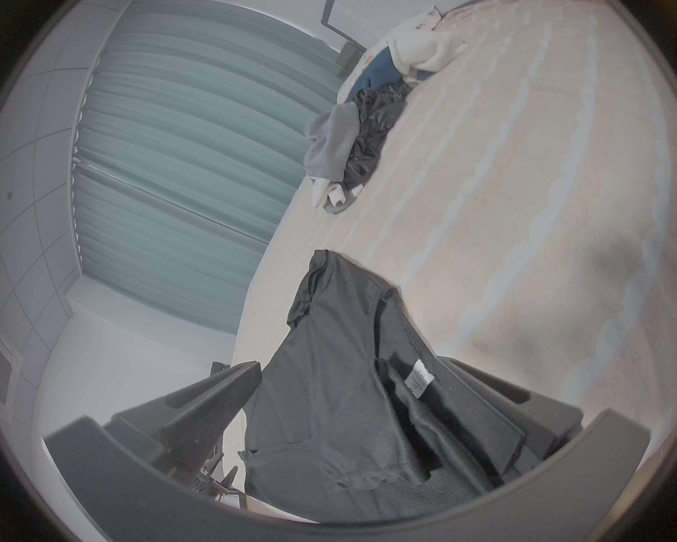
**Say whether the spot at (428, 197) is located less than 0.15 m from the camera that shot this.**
no

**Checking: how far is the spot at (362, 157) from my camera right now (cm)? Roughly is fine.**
31 cm

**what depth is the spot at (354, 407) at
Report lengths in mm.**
165 mm

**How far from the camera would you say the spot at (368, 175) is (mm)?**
324 mm

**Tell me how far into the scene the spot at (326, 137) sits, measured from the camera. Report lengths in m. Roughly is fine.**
0.30 m

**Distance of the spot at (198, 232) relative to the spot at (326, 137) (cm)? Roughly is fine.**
179 cm

